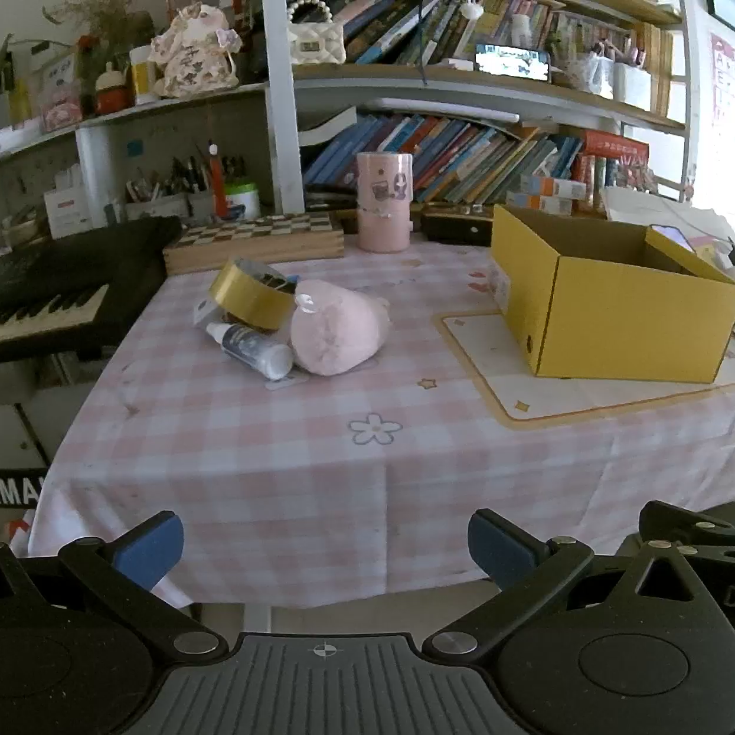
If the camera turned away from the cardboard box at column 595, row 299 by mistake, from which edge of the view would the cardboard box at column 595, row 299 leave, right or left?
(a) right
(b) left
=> (a)
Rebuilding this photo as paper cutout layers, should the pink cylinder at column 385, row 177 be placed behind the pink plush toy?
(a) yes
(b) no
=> (a)
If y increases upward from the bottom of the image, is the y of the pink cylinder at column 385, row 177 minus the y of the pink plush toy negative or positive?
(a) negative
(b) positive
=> (b)
